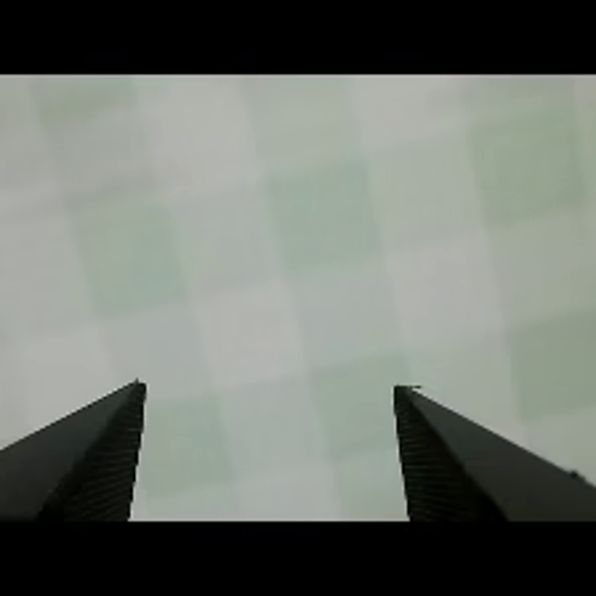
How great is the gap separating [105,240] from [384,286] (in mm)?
112

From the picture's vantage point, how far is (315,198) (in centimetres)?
24.6

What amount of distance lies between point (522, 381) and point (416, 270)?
0.204 ft

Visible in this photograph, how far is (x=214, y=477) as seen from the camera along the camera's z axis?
0.269 meters

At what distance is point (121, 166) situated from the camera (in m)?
0.248

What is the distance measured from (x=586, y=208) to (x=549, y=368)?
2.48 inches

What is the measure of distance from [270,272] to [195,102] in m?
0.071

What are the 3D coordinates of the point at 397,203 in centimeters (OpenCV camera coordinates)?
(4.6, -4.0, 24.5)

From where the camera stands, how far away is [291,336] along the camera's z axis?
0.256 meters

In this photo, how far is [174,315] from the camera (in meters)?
0.258

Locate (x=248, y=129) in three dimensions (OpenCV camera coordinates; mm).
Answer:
(-11, -68, 243)

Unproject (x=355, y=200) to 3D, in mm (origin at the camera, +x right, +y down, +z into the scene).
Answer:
(30, -41, 245)

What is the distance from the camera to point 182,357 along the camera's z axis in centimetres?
26.1

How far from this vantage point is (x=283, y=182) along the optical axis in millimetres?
246

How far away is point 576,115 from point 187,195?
14.8cm

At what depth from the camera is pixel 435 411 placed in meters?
0.105

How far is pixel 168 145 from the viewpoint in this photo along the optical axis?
24.6 cm

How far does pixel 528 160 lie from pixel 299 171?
0.086 meters
